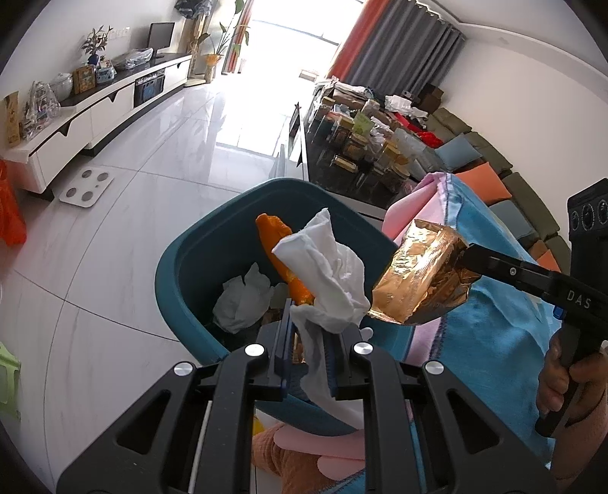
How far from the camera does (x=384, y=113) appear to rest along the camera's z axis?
2074 mm

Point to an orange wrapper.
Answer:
[272,235]

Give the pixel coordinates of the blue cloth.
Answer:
(505, 319)

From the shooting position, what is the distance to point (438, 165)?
1651 millimetres

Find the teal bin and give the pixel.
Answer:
(178, 281)

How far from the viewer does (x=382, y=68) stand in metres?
2.495

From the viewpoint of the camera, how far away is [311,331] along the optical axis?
0.091 m

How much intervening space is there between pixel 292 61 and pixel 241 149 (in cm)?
255.0

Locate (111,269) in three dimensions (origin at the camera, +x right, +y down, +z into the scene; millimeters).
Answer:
(-724, 87, 643)

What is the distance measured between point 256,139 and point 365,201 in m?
1.159

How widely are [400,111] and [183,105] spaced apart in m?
2.328

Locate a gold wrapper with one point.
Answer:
(418, 281)

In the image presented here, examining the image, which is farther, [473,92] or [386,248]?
[473,92]

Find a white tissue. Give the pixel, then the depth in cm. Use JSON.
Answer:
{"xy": [326, 273], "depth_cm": 9.0}

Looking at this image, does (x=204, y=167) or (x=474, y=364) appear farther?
(x=204, y=167)

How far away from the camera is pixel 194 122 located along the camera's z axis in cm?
145.3

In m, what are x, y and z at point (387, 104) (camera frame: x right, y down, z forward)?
(0.970, -1.691, 2.316)

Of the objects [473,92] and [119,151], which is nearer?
[119,151]

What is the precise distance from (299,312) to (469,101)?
337.3 centimetres

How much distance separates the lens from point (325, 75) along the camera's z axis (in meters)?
2.648

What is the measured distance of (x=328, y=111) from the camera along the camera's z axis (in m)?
1.007

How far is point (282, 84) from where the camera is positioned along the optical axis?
282.1 centimetres
